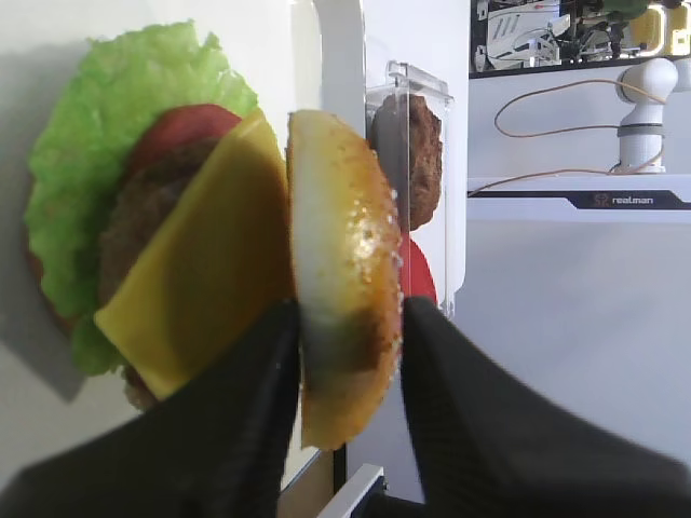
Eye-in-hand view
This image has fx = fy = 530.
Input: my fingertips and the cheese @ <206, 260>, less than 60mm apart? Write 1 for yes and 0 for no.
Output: 1
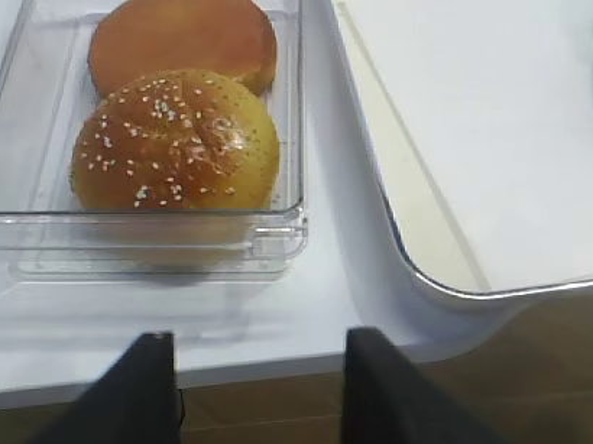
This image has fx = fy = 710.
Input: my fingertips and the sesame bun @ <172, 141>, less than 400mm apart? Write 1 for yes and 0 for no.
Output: 1
